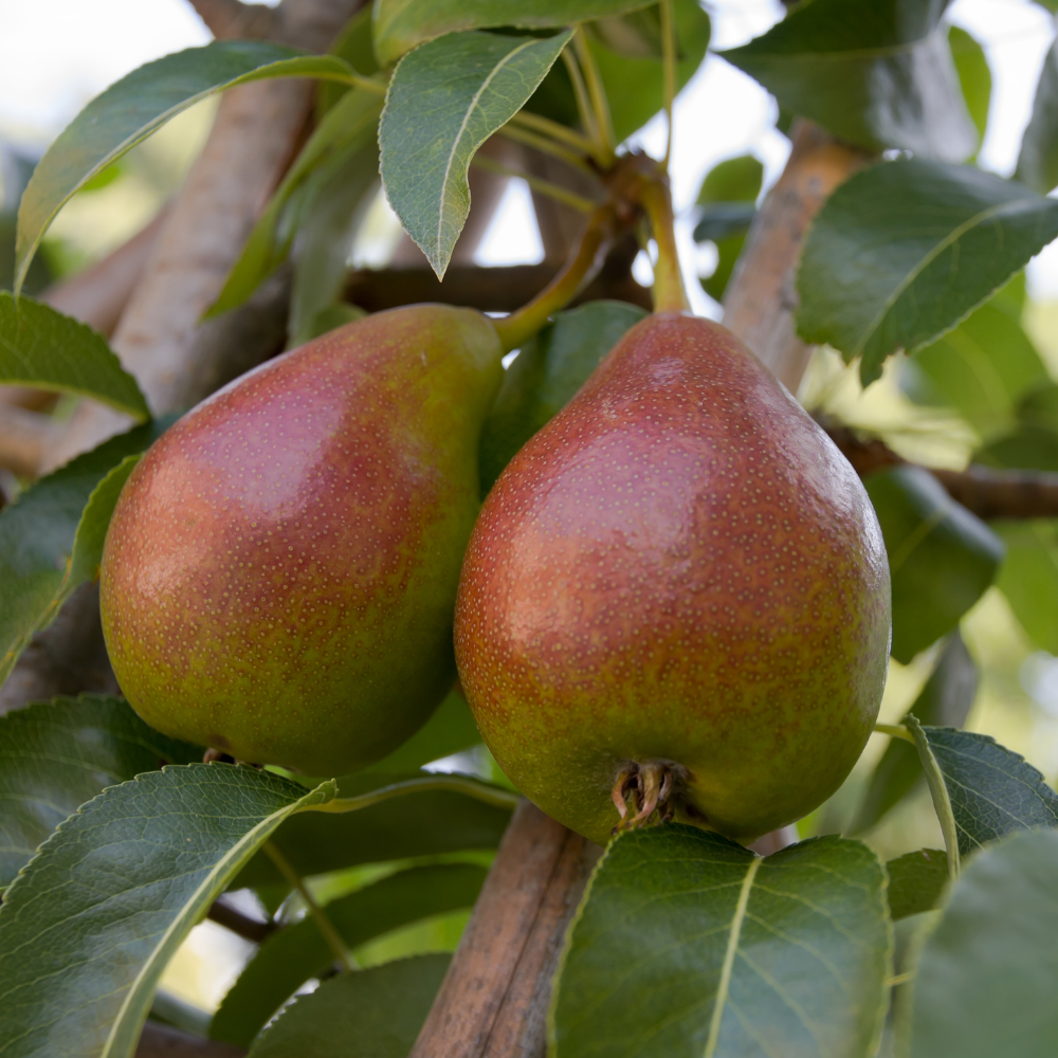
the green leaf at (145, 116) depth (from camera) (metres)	0.257
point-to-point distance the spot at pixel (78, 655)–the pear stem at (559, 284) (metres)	0.128
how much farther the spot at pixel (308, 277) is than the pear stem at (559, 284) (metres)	0.050
